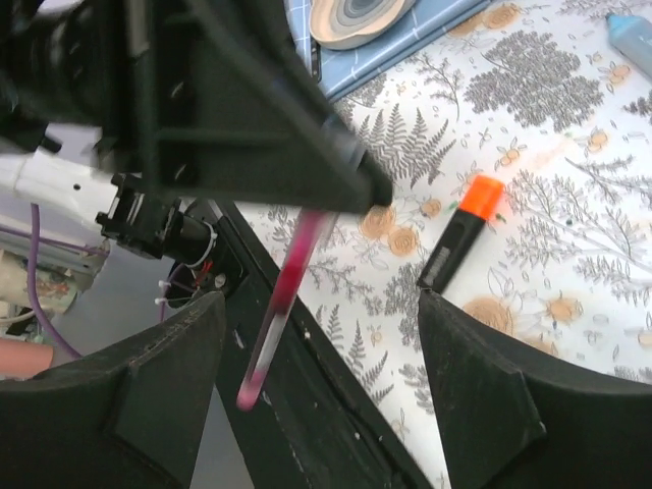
1. from the fingertips, is the stubby black marker at (479, 204) under 14 centimetres away
no
2. 20 centimetres forward along the gripper axis — would that still leave it short of the light blue pen at (630, 31)?
yes
3. So is the light blue pen at (630, 31) left of the fingers, or right of them?
right
